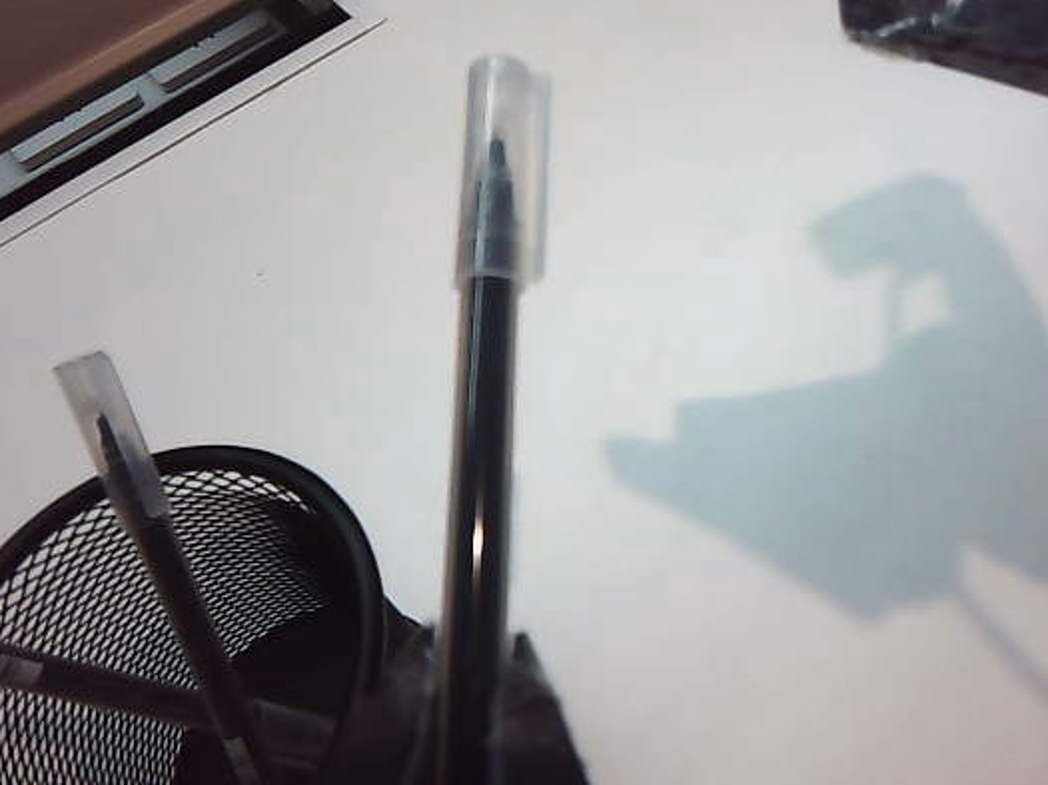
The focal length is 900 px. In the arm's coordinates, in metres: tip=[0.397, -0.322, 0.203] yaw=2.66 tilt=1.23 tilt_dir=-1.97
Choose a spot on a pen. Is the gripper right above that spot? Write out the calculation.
Pen: at (486, 426)
Spot straight below the gripper: (476, 680)
Offset right in the image ≈ 0.001 m
Offset up in the image ≈ 0.029 m
Image right, in the arm's axes = (cos(yaw), sin(yaw)) = (cos(2.66), sin(2.66)) = (-0.886, 0.463)
Image up, in the arm's axes = (-sin(yaw), cos(yaw)) = (-0.463, -0.886)
Move = offset right × image right + offset up × image up = 0.001 × (-0.886, 0.463) + 0.029 × (-0.463, -0.886) = (-0.014, -0.025) m
New position = tip + move = (0.397, -0.322) + (-0.014, -0.025) = (0.383, -0.347) m
Length of the move = √((-0.014)² + (-0.025)²) = 0.029 m
Lined up (within 0.02 m)? 0.029 ≥ 0.02, so no
